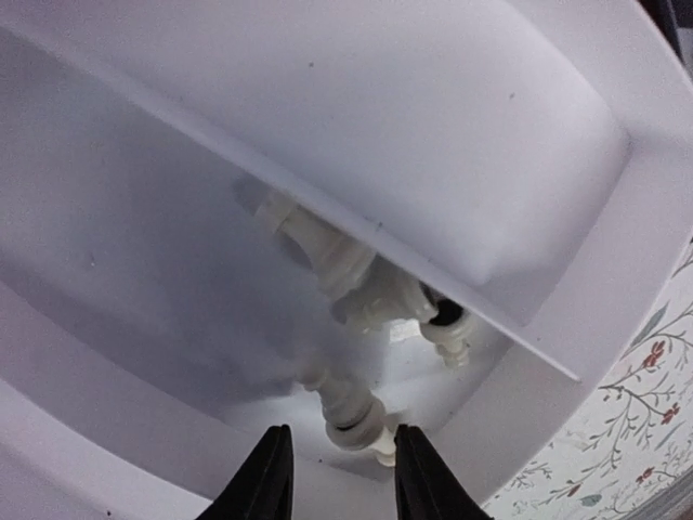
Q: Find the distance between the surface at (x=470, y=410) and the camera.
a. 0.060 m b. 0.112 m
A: b
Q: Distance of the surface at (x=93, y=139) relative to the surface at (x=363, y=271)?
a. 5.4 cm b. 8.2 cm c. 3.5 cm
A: b
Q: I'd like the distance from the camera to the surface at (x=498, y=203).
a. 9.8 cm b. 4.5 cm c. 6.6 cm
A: a
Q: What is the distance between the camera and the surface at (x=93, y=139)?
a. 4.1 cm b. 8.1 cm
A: b
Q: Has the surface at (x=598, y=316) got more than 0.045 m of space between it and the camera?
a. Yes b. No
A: a
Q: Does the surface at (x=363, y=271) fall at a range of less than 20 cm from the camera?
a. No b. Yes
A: b
